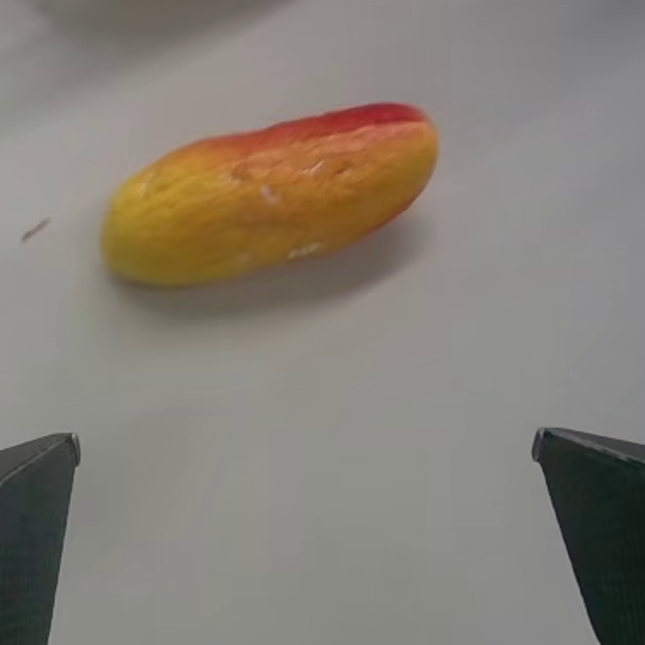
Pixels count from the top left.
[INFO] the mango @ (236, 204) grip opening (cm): 4.1
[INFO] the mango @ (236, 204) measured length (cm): 10.3
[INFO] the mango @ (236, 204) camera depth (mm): 200
